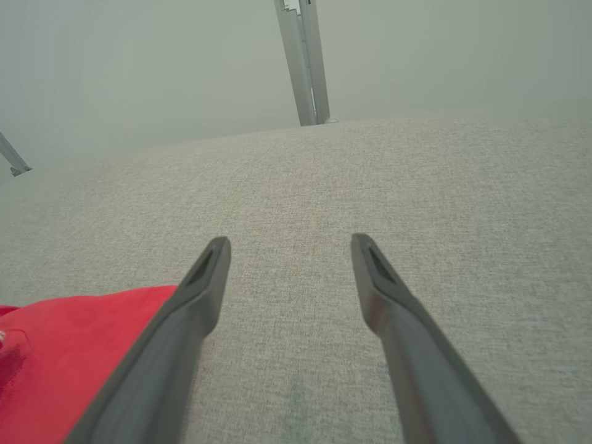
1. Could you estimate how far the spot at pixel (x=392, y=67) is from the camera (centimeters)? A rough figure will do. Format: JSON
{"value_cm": 62}
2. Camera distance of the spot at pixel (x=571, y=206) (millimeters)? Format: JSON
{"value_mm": 205}
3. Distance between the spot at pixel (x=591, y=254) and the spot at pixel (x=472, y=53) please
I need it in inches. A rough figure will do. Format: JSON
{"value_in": 21}
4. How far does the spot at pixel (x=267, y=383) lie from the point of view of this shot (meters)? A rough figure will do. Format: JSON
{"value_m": 0.16}
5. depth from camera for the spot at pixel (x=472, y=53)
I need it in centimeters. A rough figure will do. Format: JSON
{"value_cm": 57}
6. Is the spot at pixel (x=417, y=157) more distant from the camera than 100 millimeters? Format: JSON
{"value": true}
